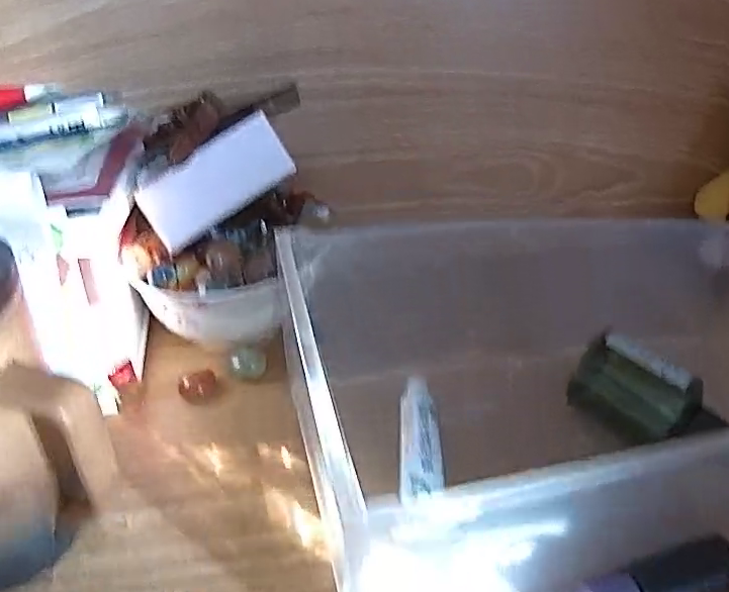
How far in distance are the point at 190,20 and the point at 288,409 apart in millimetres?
219

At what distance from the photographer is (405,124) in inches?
14.56

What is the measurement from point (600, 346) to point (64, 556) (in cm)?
24.5

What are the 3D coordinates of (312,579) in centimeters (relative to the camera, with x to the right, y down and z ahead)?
(-2.1, 10.2, 20.9)

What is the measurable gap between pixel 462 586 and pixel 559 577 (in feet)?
0.131

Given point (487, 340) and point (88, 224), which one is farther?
point (487, 340)

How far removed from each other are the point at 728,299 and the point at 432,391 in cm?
18.9

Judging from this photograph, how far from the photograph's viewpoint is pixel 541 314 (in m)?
0.321

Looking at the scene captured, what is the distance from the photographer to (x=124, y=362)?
0.289 m

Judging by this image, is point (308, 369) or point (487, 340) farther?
point (487, 340)

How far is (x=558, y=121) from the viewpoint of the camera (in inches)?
15.18

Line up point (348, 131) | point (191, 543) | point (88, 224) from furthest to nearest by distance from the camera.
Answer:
1. point (348, 131)
2. point (88, 224)
3. point (191, 543)

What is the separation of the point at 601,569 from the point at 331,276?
0.171m

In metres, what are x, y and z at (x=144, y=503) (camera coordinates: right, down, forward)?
(-0.095, 0.083, 0.241)

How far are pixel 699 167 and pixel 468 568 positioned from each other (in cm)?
38.0

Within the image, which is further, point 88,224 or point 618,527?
point 88,224

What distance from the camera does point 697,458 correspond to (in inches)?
6.42

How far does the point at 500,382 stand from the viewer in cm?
30.1

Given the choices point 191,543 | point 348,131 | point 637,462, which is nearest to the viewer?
point 637,462

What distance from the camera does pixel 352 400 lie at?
294mm

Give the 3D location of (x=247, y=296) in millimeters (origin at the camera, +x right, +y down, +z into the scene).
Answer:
(-54, -1, 284)

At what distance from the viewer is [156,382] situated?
12.25 inches

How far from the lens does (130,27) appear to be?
30.7cm
